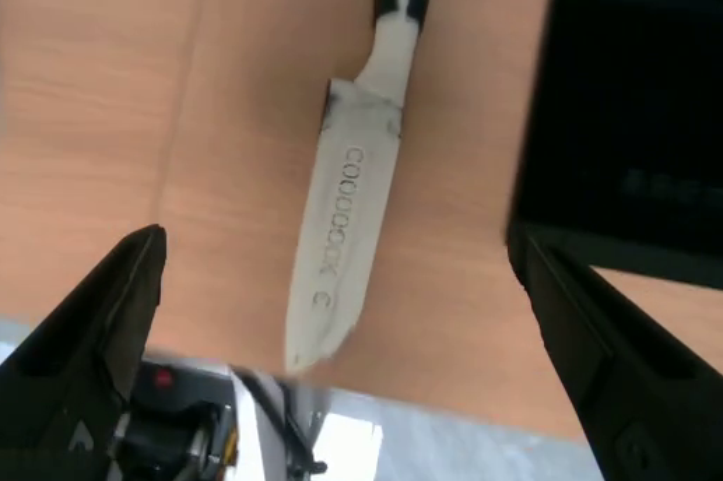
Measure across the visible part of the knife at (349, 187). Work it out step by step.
True span ≈ 4.6 cm
Edges: (311, 179), (388, 195)
Span in pixels = sqrt((388 - 311)^2 + (195 - 179)^2) = 79 px
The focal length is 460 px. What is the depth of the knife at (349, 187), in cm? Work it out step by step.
Depth = focal length * true span / span in pixels = 460 * 4.6 / 79 = 26.8 cm
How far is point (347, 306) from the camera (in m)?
0.27
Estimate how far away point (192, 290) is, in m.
0.28
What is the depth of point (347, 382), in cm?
28.1
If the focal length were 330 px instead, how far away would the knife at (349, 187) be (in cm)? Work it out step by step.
Depth = focal length * true span / span in pixels = 330 * 4.6 / 79 = 19.2 cm
